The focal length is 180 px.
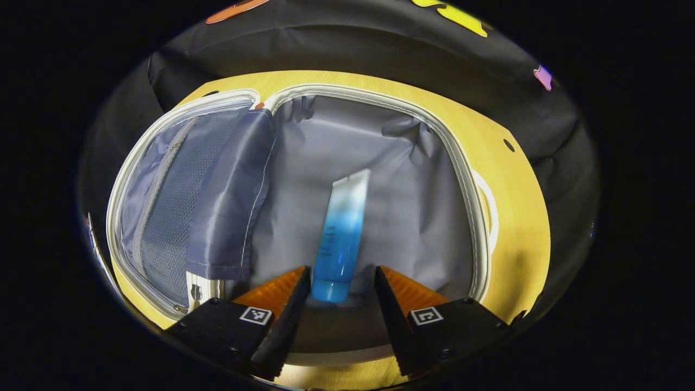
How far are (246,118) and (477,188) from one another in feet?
0.750

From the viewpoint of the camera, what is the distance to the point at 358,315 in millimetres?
121

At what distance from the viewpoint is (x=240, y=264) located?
9.6cm

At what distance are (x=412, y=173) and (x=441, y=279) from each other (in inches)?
5.66

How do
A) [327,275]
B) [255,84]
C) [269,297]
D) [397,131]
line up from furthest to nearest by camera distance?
1. [255,84]
2. [397,131]
3. [327,275]
4. [269,297]

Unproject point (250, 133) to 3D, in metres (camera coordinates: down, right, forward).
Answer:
(-0.061, -0.079, 0.119)

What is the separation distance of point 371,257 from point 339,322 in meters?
0.077

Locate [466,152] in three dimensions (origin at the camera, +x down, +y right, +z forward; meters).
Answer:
(-0.102, 0.234, 0.269)

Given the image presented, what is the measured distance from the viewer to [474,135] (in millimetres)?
309

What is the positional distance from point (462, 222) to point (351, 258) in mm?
107

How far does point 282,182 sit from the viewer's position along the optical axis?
0.540 feet

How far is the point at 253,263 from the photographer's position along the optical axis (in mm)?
120

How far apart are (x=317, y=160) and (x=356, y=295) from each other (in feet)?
0.529

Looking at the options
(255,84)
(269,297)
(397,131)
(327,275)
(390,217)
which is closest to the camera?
(269,297)

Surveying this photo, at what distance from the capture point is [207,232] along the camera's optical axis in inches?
3.12

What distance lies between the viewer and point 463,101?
37.7cm

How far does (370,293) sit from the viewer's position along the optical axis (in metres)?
0.134

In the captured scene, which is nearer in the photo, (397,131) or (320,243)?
(320,243)

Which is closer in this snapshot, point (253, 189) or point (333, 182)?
point (253, 189)

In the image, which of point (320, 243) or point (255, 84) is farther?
point (255, 84)

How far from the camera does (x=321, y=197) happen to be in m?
0.171

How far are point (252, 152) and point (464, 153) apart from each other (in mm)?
207

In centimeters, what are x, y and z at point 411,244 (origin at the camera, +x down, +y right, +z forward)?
(5.3, 6.7, 16.5)
